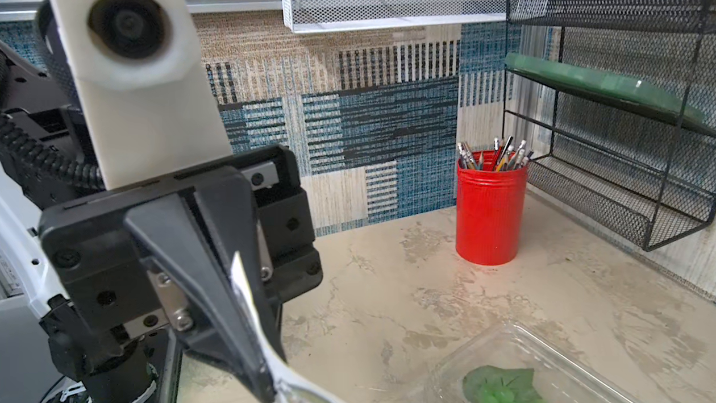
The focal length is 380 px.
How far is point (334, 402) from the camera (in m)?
0.109
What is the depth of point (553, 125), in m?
0.770
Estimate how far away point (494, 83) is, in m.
0.808
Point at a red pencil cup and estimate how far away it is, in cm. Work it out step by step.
Pixel: (491, 191)
Edges: (489, 265), (492, 171)
Apparent span = sqrt((492 - 489)^2 + (265 - 171)^2) = 94 px
Actual span ≈ 15.2 cm
Depth = focal length * actual span / apparent span = 380 * 15.2 / 94 = 61.4 cm
